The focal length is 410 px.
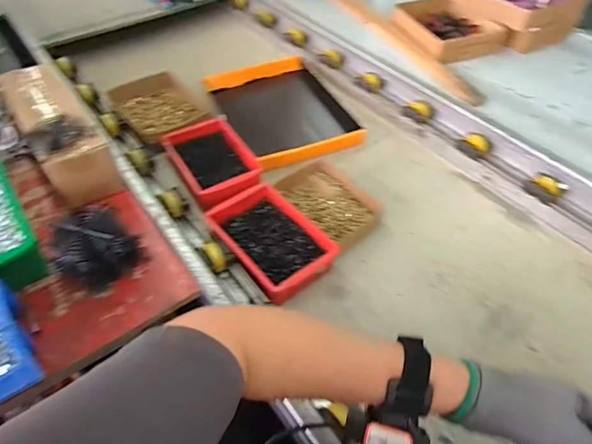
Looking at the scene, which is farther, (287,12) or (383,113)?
(287,12)

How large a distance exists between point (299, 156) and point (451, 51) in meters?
0.45

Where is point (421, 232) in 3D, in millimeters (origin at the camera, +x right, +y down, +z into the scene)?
(222, 20, 738)

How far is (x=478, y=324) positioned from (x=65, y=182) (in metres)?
0.67

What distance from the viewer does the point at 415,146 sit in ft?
2.81

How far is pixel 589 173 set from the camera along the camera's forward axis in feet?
2.43

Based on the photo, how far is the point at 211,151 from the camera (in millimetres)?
821

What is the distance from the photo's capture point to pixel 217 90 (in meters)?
0.97

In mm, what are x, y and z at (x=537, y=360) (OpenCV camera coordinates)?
(339, 195, 582)

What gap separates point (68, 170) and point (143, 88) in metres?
0.41

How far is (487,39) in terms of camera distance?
967 millimetres

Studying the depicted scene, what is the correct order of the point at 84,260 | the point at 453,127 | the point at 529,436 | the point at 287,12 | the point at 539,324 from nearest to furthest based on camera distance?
the point at 529,436
the point at 84,260
the point at 539,324
the point at 453,127
the point at 287,12

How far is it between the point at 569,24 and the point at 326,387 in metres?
1.05

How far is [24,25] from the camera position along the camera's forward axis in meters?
1.07

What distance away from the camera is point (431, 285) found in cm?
67.2

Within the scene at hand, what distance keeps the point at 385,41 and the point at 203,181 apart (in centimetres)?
60.7

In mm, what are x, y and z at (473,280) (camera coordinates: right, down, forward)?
(287, 95, 675)

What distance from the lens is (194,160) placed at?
0.79 metres

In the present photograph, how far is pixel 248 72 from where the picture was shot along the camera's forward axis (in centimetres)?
101.6

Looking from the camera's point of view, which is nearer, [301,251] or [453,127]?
[301,251]

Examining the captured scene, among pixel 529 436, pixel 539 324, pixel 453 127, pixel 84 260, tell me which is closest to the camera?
pixel 529 436

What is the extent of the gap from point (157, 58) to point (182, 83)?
0.22 metres

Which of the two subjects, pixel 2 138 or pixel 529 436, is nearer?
pixel 529 436
